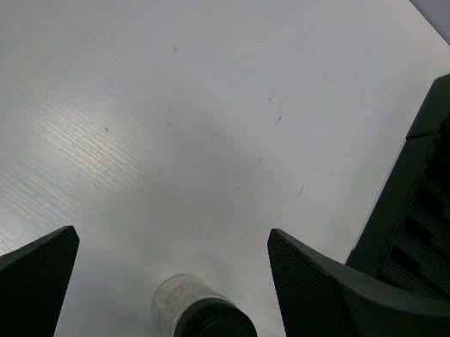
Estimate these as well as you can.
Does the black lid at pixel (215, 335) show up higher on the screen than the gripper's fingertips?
no
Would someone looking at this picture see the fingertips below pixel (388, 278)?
no
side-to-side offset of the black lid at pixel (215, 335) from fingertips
29 millimeters to the right
